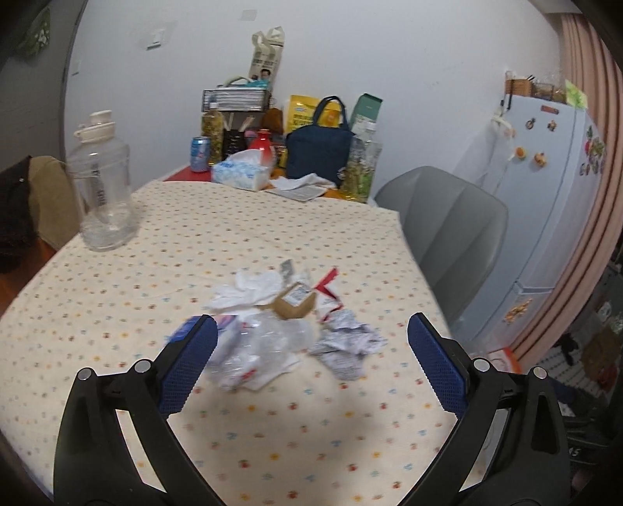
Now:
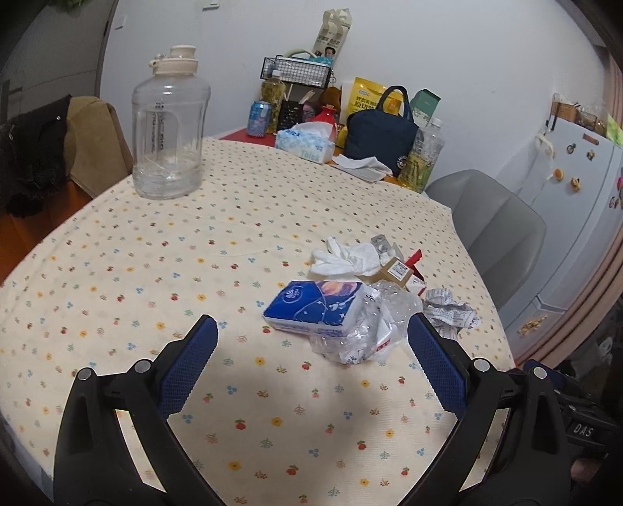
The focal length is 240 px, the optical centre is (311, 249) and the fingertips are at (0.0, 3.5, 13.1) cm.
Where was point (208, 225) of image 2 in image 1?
[137, 271]
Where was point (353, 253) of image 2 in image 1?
[247, 285]
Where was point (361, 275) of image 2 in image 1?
[256, 305]
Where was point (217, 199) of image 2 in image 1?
[147, 245]
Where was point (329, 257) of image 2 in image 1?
[227, 291]
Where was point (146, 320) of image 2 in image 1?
[87, 354]
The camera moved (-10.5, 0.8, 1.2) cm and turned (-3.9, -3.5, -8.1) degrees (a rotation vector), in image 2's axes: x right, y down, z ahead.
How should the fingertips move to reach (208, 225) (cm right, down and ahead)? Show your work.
Match in image 1: (137, 271)
Lens distortion: too large to triangulate
Estimated depth ≈ 28.2 cm
Right of the camera ≈ -12.9 cm
Down from the camera ≈ -3.0 cm
From the fingertips = (right, down, depth) − fingertips = (-12.9, -3.0, 28.2) − (0.0, 3.5, 13.1) = (-12.9, -6.5, 15.1) cm
Between the fingers? no
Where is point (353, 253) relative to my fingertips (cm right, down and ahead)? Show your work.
Match in image 1: (247, 285)
Lens distortion: small
Without the rotation = (247, 285) rotated by (3.9, 3.5, 8.1) degrees = (260, 260)
Parallax in x = 260 − 353 = -93 px
Pixels from centre = 260 − 311 = -51 px
Depth = (focal length × move right − pixels from centre × move ahead) / parallax = (240 × (-10.5) − (-51) × 1.2) / (-93) = (-2520 − (-61.2)) / (-93) = -2458.8 / (-93) = 26.4 cm
Right of the camera = (x − centre x) × depth / focal length = (353 − 311) × 26.4 / 240 = 4.6 cm
Down from the camera = (y − centre y) × depth / focal length = (253 − 249) × 26.4 / 240 = 0.4 cm
From the fingertips = (right, down, depth) − fingertips = (4.6, 0.4, 26.4) − (0.0, 3.5, 13.1) = (4.6, -3.1, 13.3) cm
Between the fingers? no
